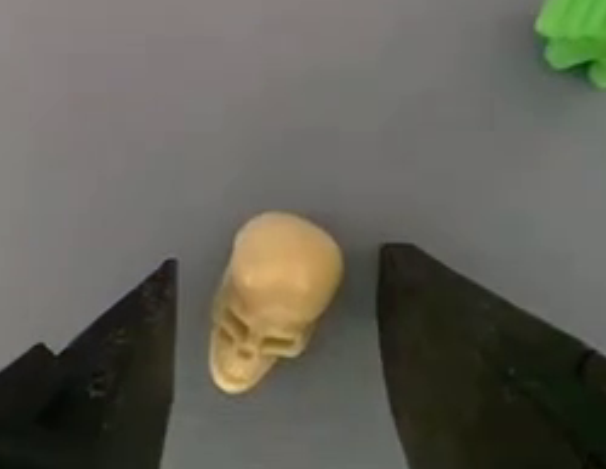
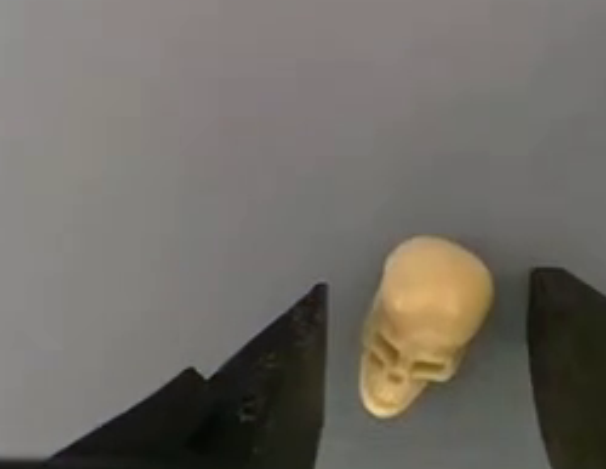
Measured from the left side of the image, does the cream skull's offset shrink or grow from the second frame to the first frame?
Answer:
shrink
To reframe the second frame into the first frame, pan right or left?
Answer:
right
